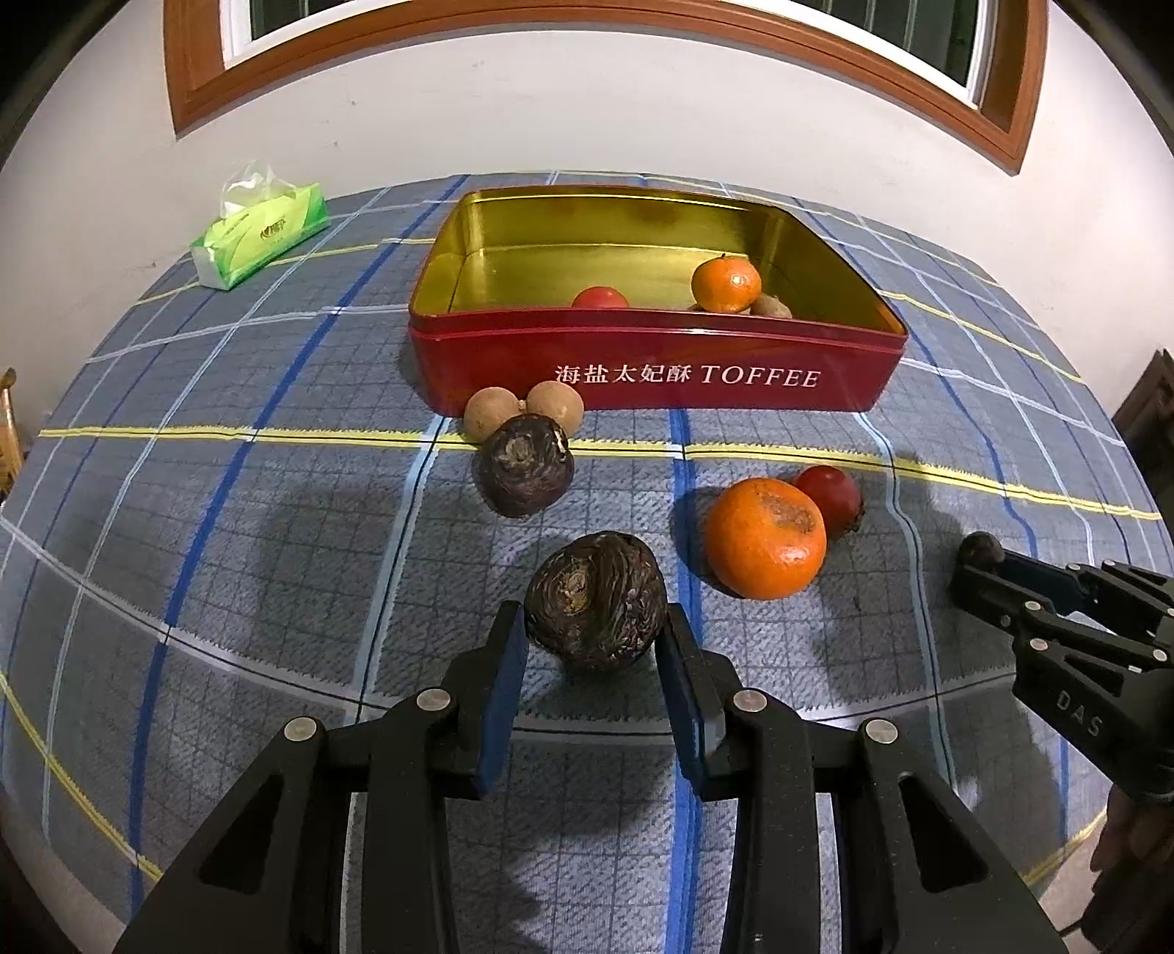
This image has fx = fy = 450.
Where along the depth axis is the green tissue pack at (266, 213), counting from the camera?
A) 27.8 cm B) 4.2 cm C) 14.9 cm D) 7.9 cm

A

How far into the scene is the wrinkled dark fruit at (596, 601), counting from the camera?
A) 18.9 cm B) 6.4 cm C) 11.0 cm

C

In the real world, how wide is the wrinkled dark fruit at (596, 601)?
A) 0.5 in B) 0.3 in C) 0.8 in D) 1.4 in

D

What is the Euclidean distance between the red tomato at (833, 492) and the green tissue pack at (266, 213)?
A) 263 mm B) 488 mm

B

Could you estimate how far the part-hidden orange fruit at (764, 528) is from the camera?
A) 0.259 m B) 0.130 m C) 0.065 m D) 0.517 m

B

